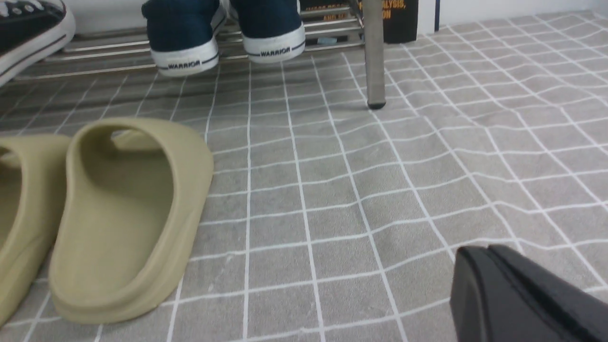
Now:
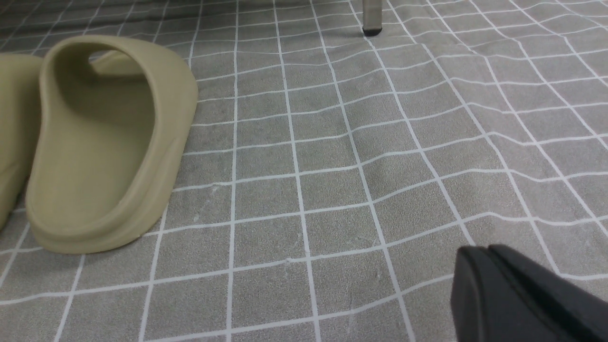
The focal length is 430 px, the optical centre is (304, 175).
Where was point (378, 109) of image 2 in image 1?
[385, 179]
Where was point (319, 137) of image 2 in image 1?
[329, 206]
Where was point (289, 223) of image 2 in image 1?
[302, 292]
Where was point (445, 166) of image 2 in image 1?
[453, 235]
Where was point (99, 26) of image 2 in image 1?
[120, 103]
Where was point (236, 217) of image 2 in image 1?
[250, 286]
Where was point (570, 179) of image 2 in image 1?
[578, 247]
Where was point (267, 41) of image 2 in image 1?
[278, 115]
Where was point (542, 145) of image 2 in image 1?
[548, 213]
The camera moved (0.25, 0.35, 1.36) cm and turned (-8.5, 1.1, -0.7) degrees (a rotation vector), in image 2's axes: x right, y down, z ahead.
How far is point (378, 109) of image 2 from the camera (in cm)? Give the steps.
Match in image 1: (385, 179)
Lens distortion: small
Without the rotation = (385, 179) rotated by (8.5, -1.1, 0.7) degrees = (378, 116)
Shift in y = 116 − 109 = 7 px, too small to triangulate
Depth by eye ≈ 37.9 cm
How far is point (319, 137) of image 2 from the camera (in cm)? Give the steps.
Match in image 1: (329, 206)
Lens distortion: small
Without the rotation = (329, 206) rotated by (8.5, -1.1, 0.7) degrees = (321, 142)
Shift in y = 142 − 137 = 5 px, too small to triangulate
Depth by eye ≈ 36.2 cm
